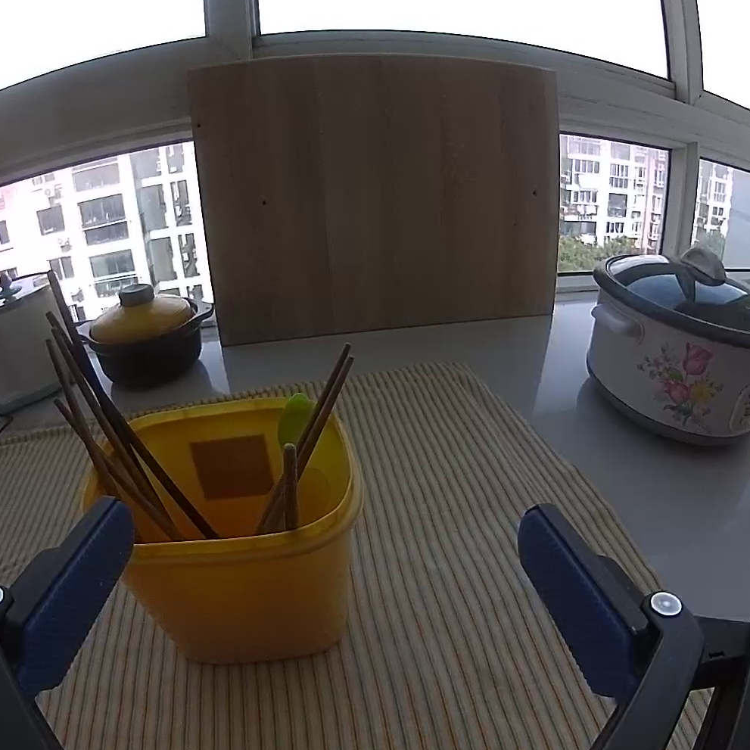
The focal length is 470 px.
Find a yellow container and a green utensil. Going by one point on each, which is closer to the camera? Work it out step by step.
Yellow container: at (236, 598), depth ~ 20.6 cm
Green utensil: at (295, 413), depth ~ 27.7 cm
Depths: 20.6 < 27.7
Answer: yellow container
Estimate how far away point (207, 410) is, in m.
0.28
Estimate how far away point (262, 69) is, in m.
0.54
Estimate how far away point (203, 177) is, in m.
0.59
